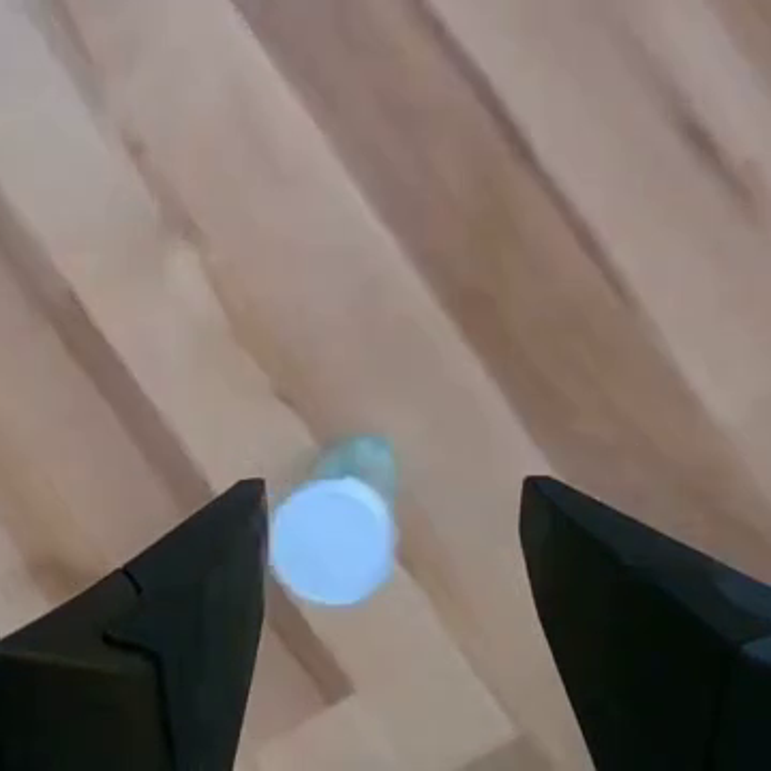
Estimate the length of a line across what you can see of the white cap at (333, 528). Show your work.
Actual span ≈ 2.6 cm
Edges: (333, 480), (333, 605)
Span in the image = 605 − 480 = 125 px
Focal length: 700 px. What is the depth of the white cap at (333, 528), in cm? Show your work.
Distance = focal length × actual span / span in the image = 700 × 2.6 / 125 = 14.6 cm
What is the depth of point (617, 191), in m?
0.184
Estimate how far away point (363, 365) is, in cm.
20.1
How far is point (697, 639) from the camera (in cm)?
6.3
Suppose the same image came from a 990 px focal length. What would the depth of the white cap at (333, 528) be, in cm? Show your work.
Distance = focal length × actual span / span in the image = 990 × 2.6 / 125 = 20.6 cm
